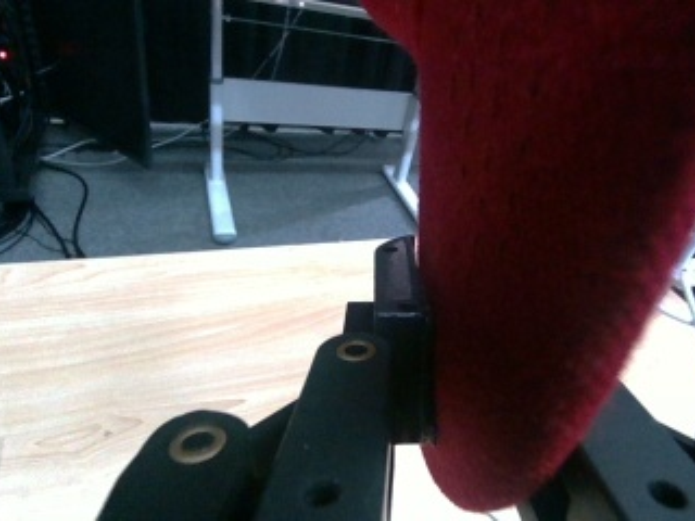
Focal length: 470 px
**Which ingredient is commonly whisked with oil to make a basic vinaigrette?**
Vinegar

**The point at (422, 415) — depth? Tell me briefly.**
8.8 cm.

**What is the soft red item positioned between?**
The black gripper's jaws

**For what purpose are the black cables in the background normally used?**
Carrying power or data

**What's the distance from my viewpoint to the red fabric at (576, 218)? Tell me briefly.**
Around 4.6 cm.

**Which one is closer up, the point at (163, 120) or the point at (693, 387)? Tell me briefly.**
The closer one is the point at (693, 387).

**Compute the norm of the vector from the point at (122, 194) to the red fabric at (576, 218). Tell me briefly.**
174.5 cm or so.

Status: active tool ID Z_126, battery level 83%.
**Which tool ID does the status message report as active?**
The active tool ID is Z_126.

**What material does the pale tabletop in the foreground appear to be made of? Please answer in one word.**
Wood

